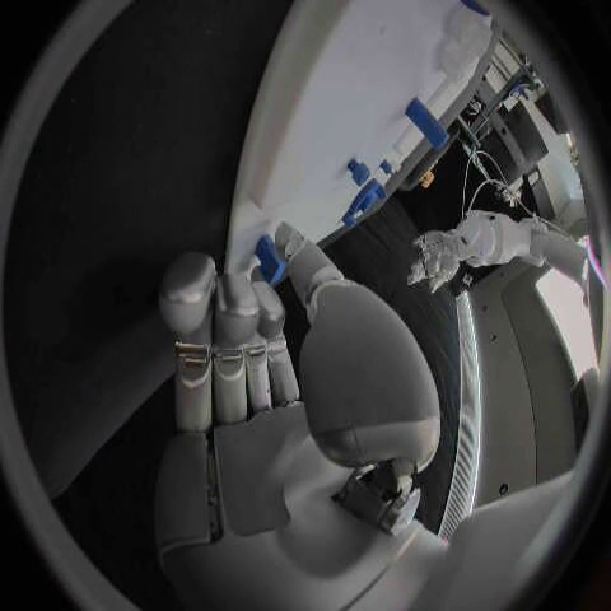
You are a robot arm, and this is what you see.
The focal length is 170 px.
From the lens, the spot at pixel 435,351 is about 50 in away.
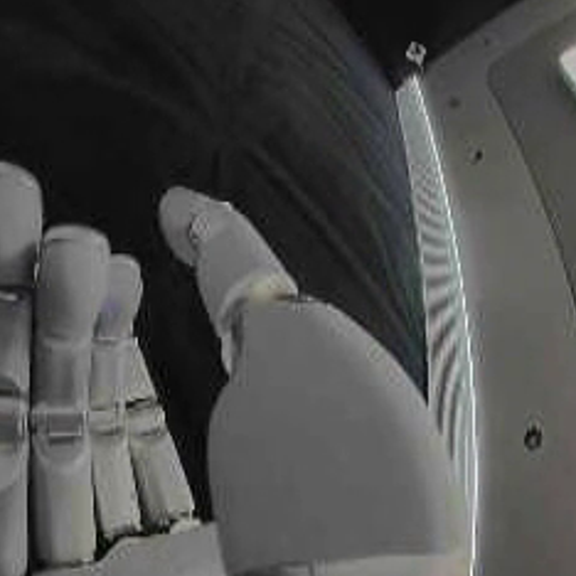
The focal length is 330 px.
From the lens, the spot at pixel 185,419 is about 25 in away.
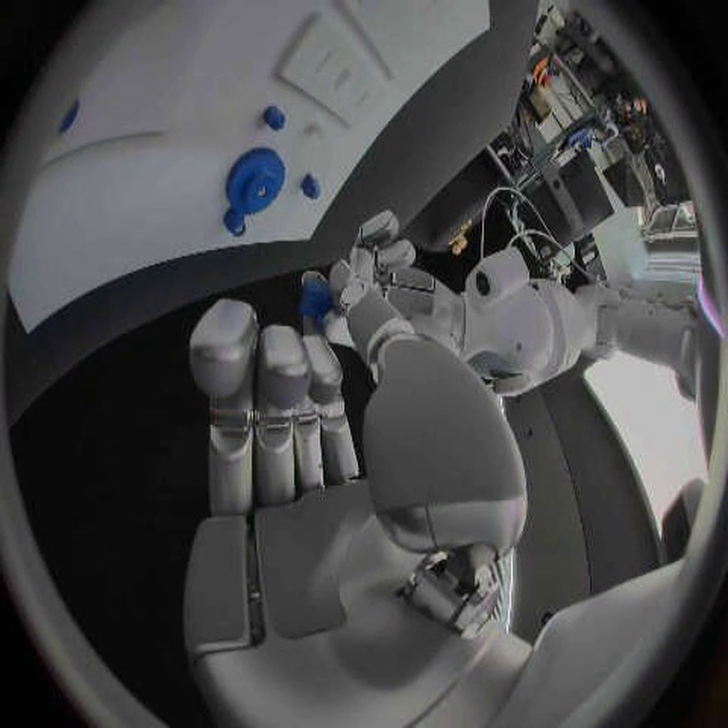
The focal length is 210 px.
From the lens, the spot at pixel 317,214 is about 11 in away.
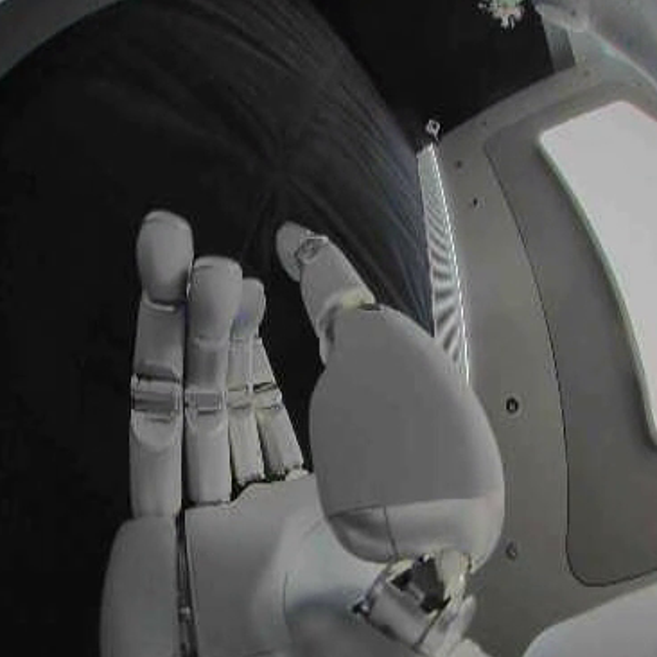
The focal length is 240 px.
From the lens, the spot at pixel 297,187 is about 36 in away.
